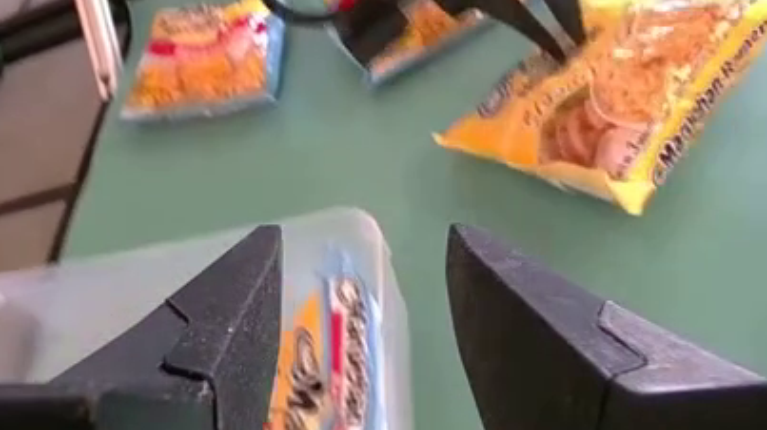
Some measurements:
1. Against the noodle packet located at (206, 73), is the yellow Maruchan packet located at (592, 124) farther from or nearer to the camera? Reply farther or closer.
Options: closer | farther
closer
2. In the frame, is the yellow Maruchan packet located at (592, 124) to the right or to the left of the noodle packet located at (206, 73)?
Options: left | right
right
